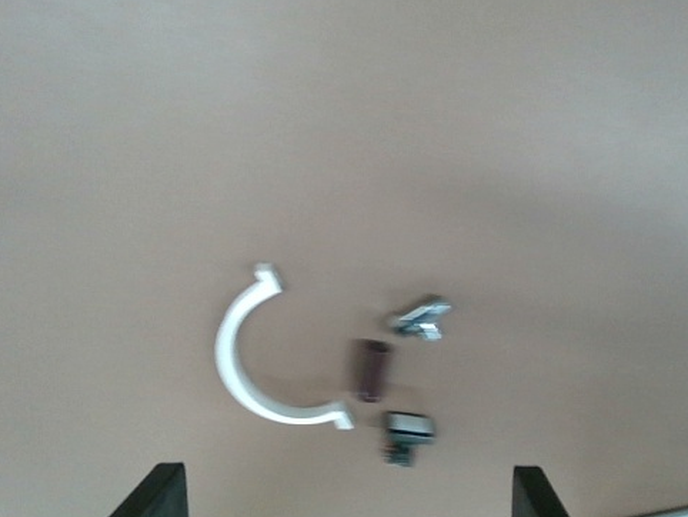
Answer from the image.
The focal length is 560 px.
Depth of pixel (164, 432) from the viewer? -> About 61.9 cm.
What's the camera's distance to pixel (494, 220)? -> About 56.0 cm.
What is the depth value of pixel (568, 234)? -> About 56.5 cm.
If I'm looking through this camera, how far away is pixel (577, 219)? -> About 56.0 cm.
